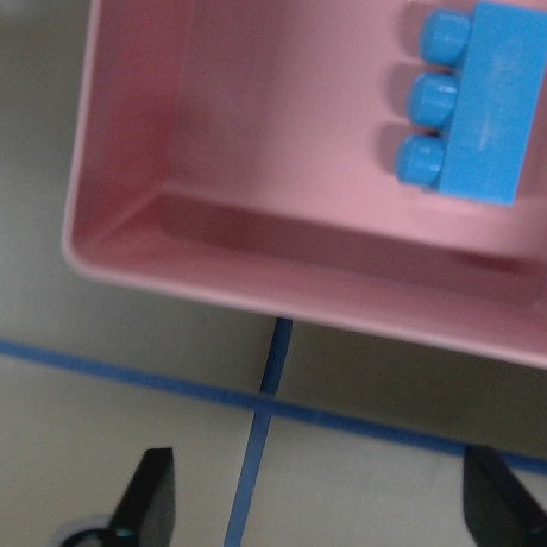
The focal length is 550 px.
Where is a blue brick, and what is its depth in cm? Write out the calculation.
Pixel: (481, 104)
Edge pixels: (456, 195), (493, 2)
Span in pixels = sqrt((493 - 456)**2 + (195 - 2)**2) = 197 px
Actual span ~ 9.1 cm
Depth = focal length * actual span / span in pixels = 550 * 9.1 / 197 = 25.4 cm
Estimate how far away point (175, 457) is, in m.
0.328
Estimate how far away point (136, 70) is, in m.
0.249
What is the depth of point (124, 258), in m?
0.249
